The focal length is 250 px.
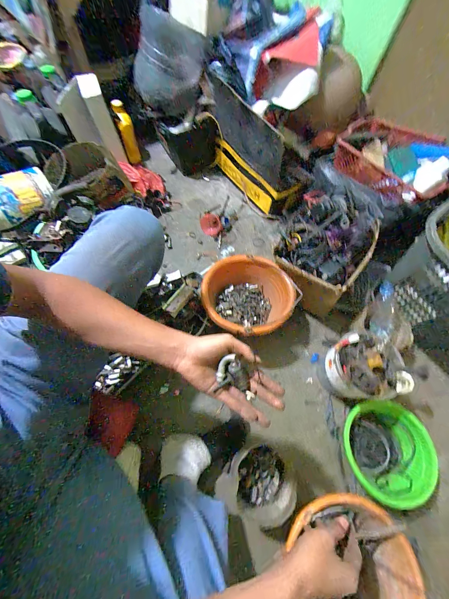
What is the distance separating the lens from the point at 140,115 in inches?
37.80

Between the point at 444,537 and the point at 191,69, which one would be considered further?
the point at 191,69

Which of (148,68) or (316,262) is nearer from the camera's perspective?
(316,262)

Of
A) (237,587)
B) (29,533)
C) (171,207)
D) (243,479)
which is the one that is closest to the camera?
(237,587)

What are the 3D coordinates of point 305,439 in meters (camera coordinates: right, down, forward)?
(0.231, 0.397, 0.706)

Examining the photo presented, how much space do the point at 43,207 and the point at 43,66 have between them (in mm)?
499

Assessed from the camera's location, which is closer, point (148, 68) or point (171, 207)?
point (148, 68)

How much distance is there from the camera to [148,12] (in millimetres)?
656

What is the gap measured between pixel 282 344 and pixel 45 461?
25.07 inches

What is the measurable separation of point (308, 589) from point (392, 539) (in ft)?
1.12

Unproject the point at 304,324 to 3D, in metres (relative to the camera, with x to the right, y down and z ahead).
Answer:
(0.260, 0.081, 0.811)

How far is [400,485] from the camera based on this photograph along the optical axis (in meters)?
0.62

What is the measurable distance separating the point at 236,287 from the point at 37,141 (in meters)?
0.78

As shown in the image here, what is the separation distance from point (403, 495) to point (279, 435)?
12.38 inches

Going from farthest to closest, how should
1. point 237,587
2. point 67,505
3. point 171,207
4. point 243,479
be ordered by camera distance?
point 171,207
point 243,479
point 67,505
point 237,587

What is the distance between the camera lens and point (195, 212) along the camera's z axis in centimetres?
101.5

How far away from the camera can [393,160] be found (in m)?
0.84

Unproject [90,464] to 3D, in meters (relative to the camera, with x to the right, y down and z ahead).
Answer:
(-0.251, 0.311, 0.468)

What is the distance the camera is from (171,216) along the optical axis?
1010 mm

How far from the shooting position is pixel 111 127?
952 mm

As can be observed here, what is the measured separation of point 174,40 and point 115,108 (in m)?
0.34

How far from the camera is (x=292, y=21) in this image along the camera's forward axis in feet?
2.70

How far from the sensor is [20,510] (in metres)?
0.36
